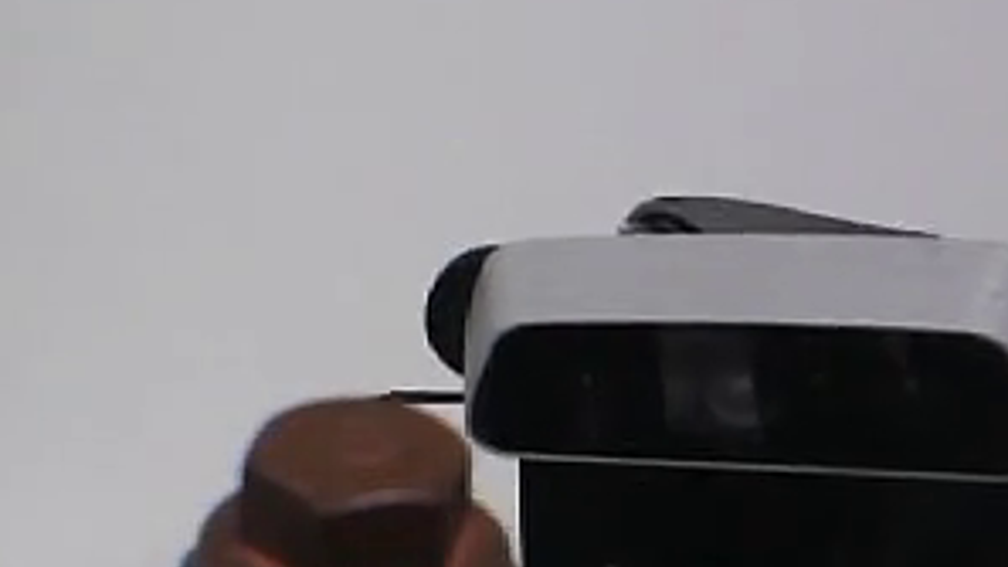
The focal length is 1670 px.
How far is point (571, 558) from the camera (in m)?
0.242
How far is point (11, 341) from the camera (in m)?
0.834
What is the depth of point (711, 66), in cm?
67.7
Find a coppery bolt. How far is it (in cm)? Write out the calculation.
Position in the image: (351, 480)
Edge pixels: (239, 495), (470, 495)
Span in pixels = 470 - 239 = 231 px
Real span ≈ 1.4 cm
Depth = focal length * real span / span in pixels = 1670 * 1.4 / 231 = 10.1 cm
